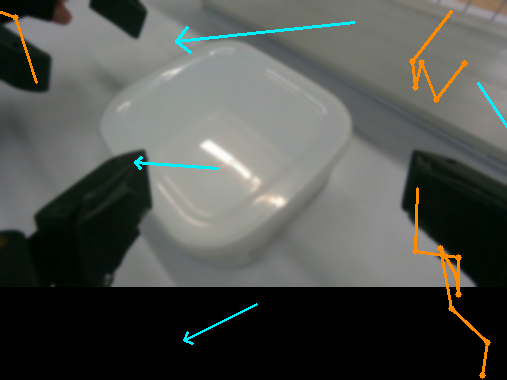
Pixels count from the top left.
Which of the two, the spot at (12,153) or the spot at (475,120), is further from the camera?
spot at (12,153)
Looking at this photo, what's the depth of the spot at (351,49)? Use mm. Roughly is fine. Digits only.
249
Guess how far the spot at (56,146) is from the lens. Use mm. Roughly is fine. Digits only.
224
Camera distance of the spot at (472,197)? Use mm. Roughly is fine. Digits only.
66
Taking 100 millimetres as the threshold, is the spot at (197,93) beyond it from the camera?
Yes.
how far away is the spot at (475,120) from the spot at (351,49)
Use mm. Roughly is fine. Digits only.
116
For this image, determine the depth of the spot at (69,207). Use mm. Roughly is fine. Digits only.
57
